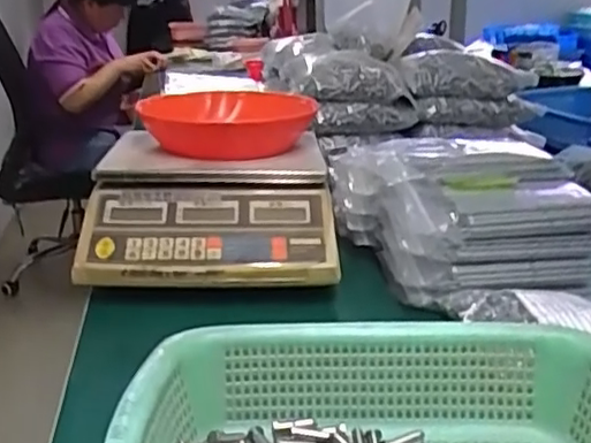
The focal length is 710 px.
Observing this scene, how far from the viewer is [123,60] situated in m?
1.96

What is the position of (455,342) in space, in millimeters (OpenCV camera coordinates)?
(106, 80, 477)

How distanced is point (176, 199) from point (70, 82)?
1.35 metres

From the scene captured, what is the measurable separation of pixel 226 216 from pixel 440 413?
31.4cm

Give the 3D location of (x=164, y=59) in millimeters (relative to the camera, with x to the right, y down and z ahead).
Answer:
(-392, -484, 2101)

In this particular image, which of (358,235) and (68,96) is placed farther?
(68,96)

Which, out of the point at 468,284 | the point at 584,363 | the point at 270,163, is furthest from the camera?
the point at 270,163

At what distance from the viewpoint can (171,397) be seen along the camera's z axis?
0.44m

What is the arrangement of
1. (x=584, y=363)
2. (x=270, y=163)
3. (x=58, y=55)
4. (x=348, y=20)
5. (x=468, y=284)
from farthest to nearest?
(x=58, y=55) > (x=348, y=20) > (x=270, y=163) > (x=468, y=284) > (x=584, y=363)

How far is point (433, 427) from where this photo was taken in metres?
0.48

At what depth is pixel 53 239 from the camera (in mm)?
2326

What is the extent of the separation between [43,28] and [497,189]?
5.179ft

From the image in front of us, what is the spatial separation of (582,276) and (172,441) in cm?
44.0

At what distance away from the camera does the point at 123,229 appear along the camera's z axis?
688mm

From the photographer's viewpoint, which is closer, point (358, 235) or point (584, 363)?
point (584, 363)

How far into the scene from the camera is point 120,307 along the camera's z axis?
0.68 metres

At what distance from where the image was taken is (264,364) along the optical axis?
47.5 cm

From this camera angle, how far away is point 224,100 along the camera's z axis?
2.944ft

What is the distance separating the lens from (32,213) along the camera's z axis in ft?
7.07

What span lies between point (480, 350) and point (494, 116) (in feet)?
2.09

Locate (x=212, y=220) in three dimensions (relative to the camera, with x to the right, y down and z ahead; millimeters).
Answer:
(-84, -1, 715)

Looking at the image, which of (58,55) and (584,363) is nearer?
(584,363)

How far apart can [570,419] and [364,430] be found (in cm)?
13.1
